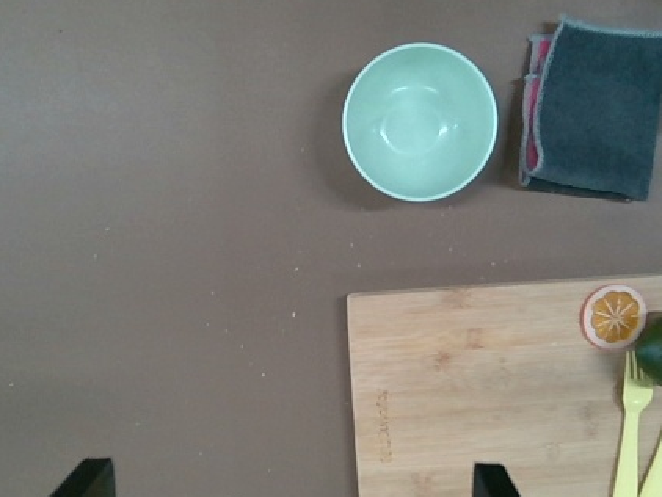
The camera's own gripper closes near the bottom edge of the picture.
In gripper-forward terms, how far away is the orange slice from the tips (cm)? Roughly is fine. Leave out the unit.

36

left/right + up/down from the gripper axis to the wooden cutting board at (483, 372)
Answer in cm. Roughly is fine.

14 right and 9 down

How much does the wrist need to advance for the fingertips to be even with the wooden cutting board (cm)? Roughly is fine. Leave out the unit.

37

